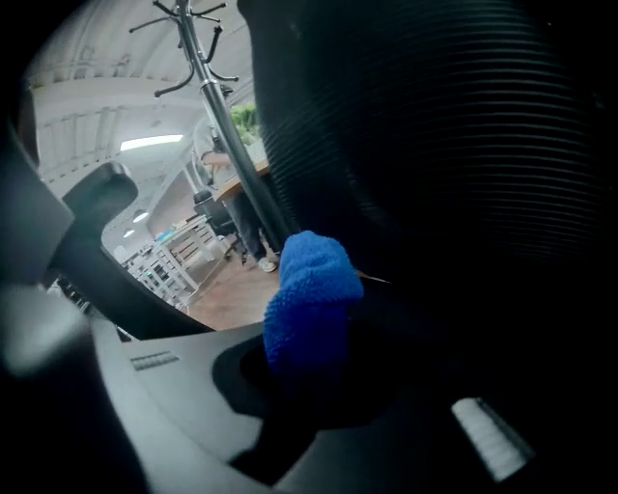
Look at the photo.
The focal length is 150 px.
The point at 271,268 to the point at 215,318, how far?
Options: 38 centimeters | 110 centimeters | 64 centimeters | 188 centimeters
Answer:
64 centimeters
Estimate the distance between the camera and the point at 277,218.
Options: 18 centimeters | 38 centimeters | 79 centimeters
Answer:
38 centimeters
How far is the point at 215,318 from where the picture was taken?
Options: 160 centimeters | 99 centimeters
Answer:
99 centimeters
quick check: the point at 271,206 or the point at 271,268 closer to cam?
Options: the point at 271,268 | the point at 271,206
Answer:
the point at 271,206
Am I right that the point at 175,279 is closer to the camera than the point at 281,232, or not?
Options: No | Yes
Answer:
No
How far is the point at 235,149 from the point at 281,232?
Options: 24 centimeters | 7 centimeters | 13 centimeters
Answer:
24 centimeters
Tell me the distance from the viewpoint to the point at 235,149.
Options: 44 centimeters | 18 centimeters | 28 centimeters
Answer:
28 centimeters
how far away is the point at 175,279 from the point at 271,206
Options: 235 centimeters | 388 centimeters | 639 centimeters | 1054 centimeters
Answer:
235 centimeters
